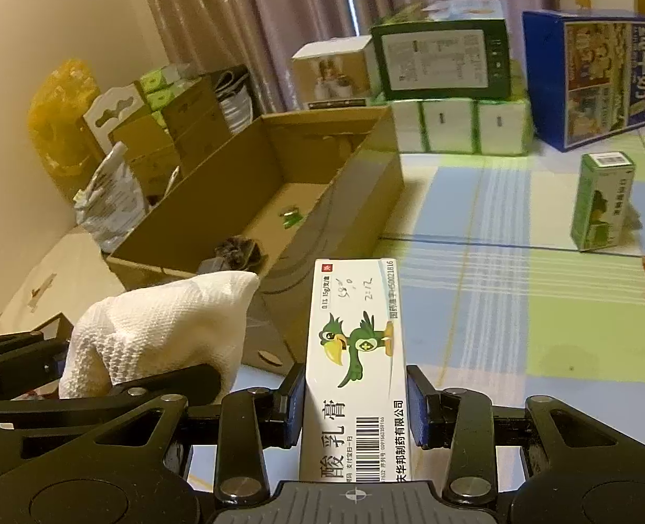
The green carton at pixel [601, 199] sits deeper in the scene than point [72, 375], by 19 cm.
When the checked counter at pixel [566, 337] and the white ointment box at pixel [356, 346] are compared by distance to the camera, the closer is the white ointment box.
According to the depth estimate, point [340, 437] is 12 cm from the camera.
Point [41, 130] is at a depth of 123 cm.
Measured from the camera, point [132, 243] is 41 cm away.
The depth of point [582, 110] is 50 cm.
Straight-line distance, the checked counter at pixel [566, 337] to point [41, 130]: 177 cm.
